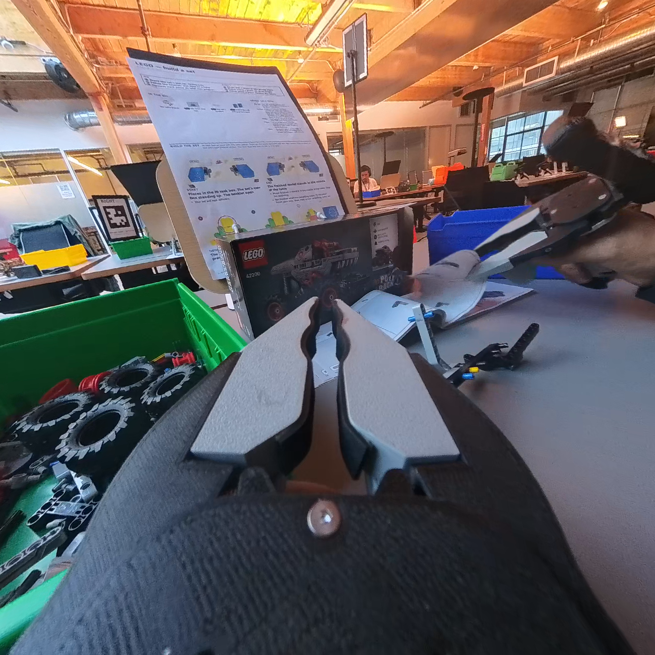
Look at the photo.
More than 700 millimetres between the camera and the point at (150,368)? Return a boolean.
False
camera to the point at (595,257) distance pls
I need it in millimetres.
299 millimetres, roughly.
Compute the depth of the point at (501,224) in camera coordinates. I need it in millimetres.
455 millimetres from the camera.
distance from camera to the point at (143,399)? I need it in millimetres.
About 245 millimetres.
